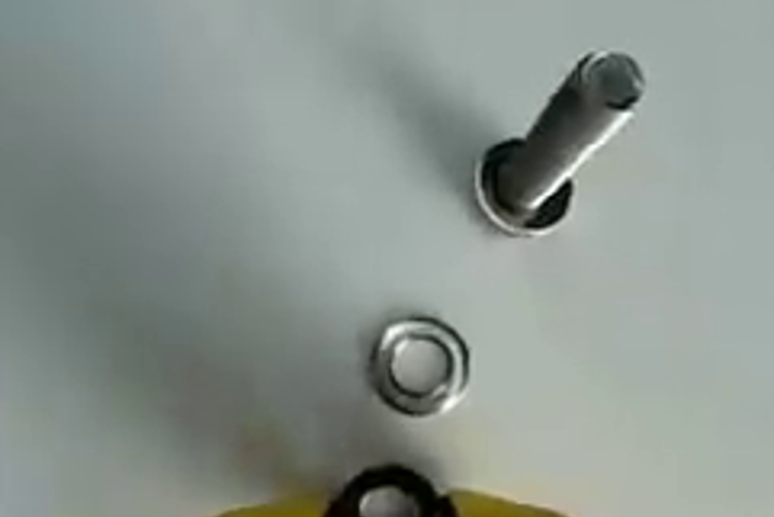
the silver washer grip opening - 1.8 cm
